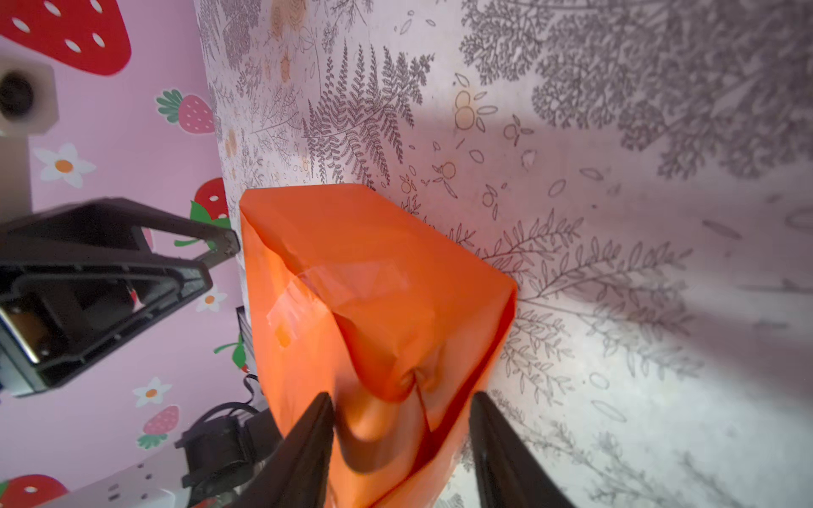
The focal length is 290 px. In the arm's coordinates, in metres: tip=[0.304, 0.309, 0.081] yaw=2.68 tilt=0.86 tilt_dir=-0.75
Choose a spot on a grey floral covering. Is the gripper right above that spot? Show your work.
Grey floral covering: pixel (594, 136)
Spot straight below the gripper: (403, 411)
Error right in the image ≈ 0.025 m
Error up in the image ≈ 0.084 m
Image right, in the arm's axes = (cos(yaw), sin(yaw)) = (cos(2.68), sin(2.68)) = (-0.895, 0.445)
Image up, in the arm's axes = (-sin(yaw), cos(yaw)) = (-0.445, -0.895)
Move = error right · image right + error up · image up = 0.025 · (-0.895, 0.445) + 0.084 · (-0.445, -0.895) = (-0.060, -0.064) m
Target = tip + move = (0.304, 0.309) + (-0.060, -0.064) = (0.244, 0.245) m
Length of the move = √((-0.060)² + (-0.064)²) = 0.088 m
Lined up (within 0.02 m)? 0.088 ≥ 0.02, so no
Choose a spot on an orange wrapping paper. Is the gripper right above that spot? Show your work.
Orange wrapping paper: pixel (382, 313)
Spot straight below the gripper: (403, 411)
Error right in the image ≈ -0.008 m
Error up in the image ≈ 0.030 m
Image right, in the arm's axes = (cos(yaw), sin(yaw)) = (cos(2.68), sin(2.68)) = (-0.895, 0.445)
Image up, in the arm's axes = (-sin(yaw), cos(yaw)) = (-0.445, -0.895)
Move = error right · image right + error up · image up = -0.008 · (-0.895, 0.445) + 0.030 · (-0.445, -0.895) = (-0.006, -0.030) m
Target = tip + move = (0.304, 0.309) + (-0.006, -0.030) = (0.298, 0.279) m
Length of the move = √((-0.006)² + (-0.030)²) = 0.031 m
Lined up (within 0.02 m)? 0.031 ≥ 0.02, so no
